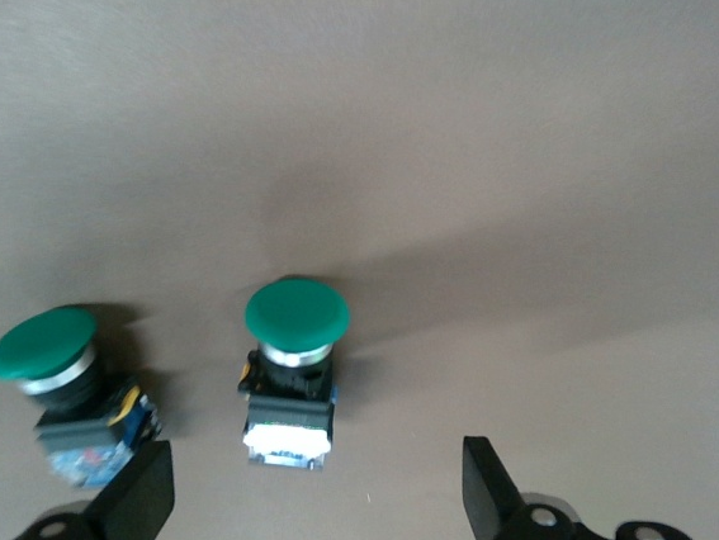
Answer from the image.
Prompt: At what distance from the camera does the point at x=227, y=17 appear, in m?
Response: Around 0.150 meters.

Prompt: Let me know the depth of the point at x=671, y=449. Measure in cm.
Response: Around 24.1 centimeters.

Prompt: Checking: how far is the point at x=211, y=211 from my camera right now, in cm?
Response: Around 18.1 centimeters.

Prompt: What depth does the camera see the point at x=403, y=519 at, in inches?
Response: Around 10.5 inches.

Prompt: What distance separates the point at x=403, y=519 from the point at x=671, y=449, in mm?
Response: Around 139 millimeters.

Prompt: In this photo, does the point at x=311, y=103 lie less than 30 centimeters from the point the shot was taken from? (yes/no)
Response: Yes.

